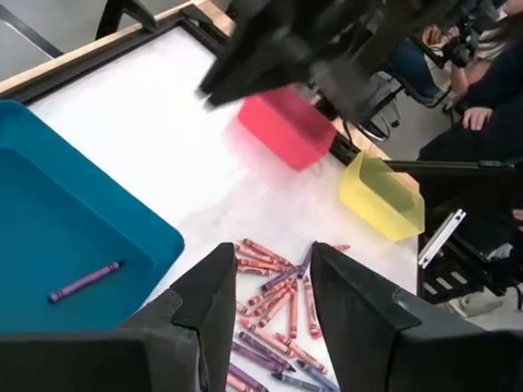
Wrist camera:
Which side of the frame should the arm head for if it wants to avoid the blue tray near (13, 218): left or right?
right
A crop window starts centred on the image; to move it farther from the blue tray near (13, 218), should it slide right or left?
right
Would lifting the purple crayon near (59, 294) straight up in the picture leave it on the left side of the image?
yes
